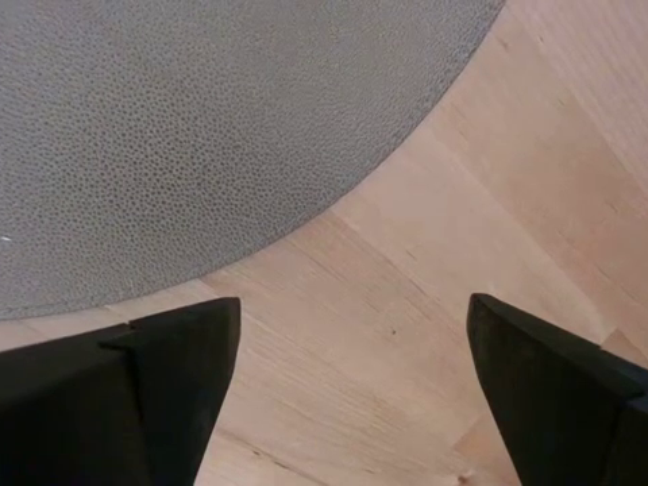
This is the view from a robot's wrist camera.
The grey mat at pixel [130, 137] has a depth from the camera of 14 centimeters.
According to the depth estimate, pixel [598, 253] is 20 centimeters from the camera.
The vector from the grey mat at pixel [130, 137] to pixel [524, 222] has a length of 15 centimeters.
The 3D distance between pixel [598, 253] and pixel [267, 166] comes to 15 centimeters.
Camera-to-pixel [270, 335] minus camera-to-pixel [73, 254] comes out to 3 centimeters.
